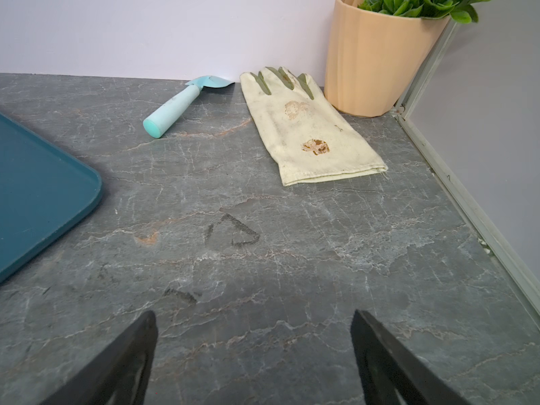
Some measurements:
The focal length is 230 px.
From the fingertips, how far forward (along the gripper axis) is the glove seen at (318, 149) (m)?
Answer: 0.22
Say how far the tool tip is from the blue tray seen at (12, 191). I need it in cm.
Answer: 29
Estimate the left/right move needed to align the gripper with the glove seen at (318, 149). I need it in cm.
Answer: right by 8
